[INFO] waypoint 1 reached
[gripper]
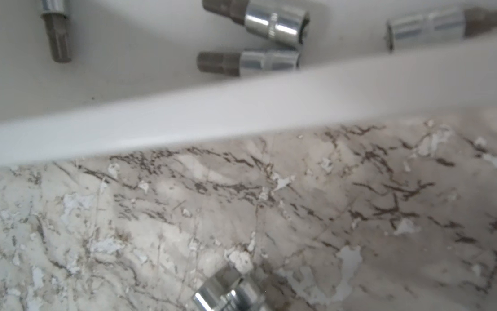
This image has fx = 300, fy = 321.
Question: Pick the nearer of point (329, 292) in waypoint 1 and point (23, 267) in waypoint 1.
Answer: Point (329, 292) in waypoint 1

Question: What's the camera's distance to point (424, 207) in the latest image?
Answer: 0.085 m

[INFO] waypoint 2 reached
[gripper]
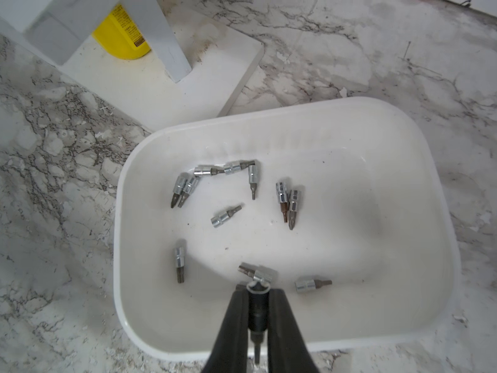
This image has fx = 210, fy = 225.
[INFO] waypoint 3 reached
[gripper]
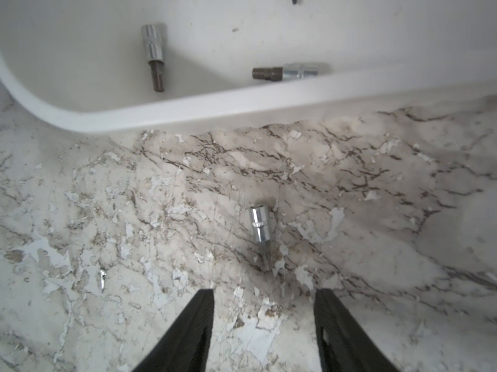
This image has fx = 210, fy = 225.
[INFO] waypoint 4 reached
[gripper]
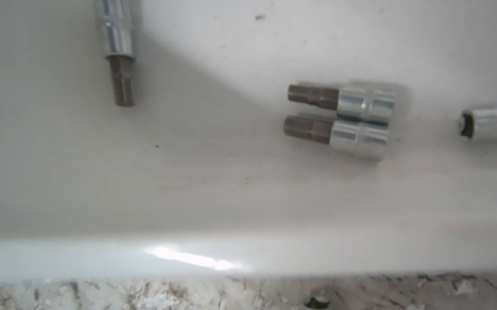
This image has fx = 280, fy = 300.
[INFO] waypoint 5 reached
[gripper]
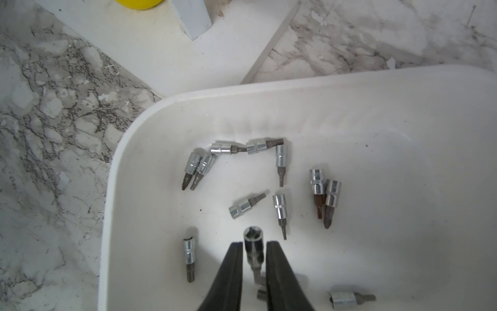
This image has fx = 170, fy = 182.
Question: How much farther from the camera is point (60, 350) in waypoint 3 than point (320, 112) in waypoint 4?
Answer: 0.067 m

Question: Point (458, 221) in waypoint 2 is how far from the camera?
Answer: 0.199 m

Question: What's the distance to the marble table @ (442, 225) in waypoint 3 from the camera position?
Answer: 0.097 m

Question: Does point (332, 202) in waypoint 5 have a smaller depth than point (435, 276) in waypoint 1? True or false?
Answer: False

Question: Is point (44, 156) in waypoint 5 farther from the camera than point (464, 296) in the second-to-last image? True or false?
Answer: True

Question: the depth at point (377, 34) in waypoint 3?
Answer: 0.098 m

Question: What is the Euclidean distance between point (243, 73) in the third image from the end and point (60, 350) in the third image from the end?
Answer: 0.220 m

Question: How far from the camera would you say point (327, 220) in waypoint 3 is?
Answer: 0.110 m

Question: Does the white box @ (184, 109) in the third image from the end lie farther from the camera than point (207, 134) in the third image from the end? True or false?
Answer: False

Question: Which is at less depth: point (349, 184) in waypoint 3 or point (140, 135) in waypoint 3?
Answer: Point (349, 184) in waypoint 3

